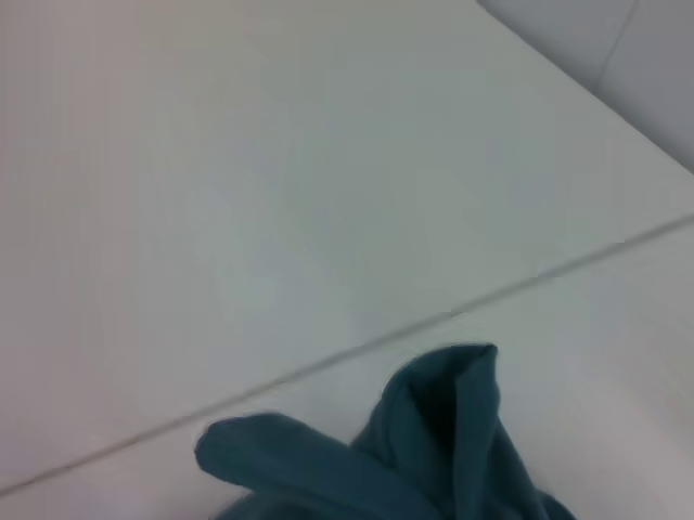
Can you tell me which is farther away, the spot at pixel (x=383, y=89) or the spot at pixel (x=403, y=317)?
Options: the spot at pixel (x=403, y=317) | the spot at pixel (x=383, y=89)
the spot at pixel (x=383, y=89)
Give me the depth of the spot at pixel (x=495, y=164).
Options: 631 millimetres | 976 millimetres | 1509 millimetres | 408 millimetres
631 millimetres
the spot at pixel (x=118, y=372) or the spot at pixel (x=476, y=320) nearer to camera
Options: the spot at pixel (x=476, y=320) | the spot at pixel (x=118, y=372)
the spot at pixel (x=118, y=372)
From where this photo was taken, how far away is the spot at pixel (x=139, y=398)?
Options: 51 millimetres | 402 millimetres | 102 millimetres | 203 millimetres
402 millimetres
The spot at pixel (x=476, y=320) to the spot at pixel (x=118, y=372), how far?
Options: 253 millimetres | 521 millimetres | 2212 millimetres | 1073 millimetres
253 millimetres
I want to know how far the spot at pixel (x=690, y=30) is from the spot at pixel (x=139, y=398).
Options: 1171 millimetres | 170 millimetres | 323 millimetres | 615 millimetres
615 millimetres
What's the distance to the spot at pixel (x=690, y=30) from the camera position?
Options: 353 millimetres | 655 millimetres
655 millimetres
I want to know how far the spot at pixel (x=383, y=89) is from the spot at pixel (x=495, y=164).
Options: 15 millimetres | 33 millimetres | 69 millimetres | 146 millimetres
146 millimetres
